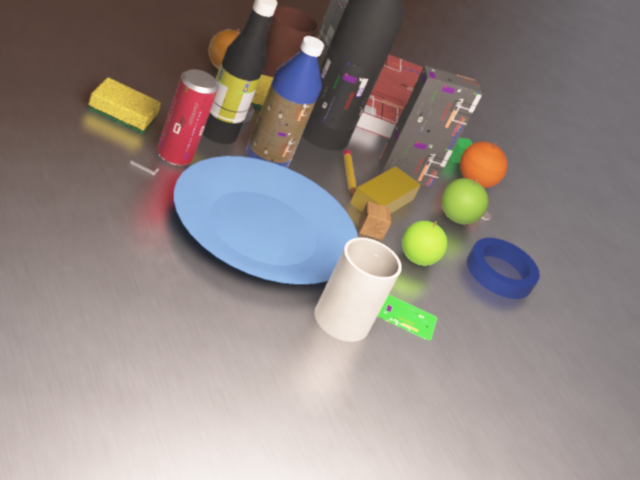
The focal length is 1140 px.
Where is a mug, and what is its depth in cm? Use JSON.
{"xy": [357, 289], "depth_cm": 140.9}
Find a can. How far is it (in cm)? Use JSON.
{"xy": [187, 117], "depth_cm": 156.7}
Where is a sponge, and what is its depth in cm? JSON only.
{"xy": [124, 105], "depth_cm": 163.8}
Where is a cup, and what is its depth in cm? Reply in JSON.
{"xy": [286, 36], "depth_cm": 183.9}
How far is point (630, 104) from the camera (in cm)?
235.2
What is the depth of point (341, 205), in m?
1.692
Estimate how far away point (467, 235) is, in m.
1.751
